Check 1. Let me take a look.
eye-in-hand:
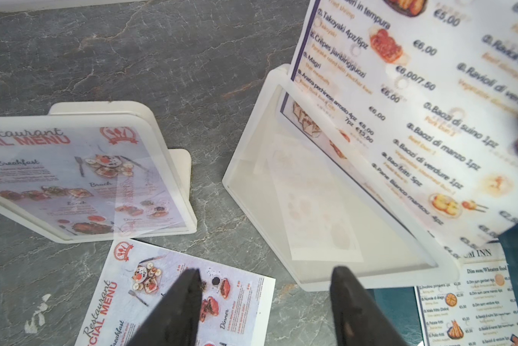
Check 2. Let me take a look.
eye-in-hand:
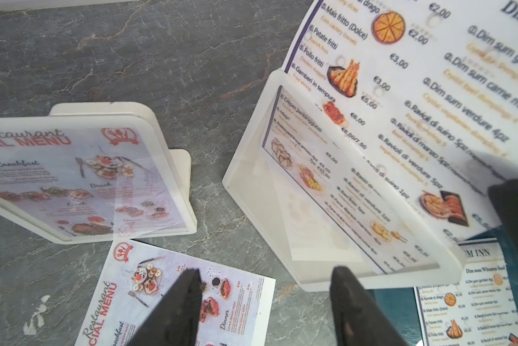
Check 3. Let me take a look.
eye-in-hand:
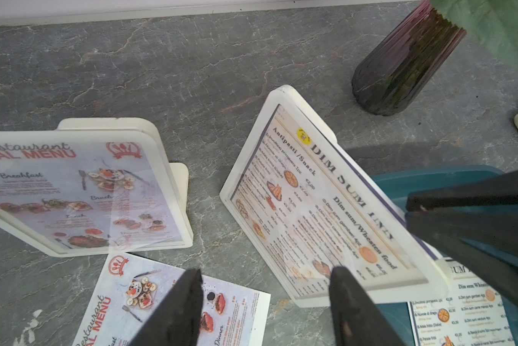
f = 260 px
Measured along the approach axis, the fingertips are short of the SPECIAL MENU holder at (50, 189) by 0.103 metres.
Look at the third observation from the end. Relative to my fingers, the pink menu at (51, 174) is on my left.
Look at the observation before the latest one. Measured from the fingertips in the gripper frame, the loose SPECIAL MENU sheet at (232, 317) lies 0.034 metres left, 0.232 metres down and 0.123 metres forward.
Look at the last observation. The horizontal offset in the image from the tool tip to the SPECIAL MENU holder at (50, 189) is 0.168 metres left.
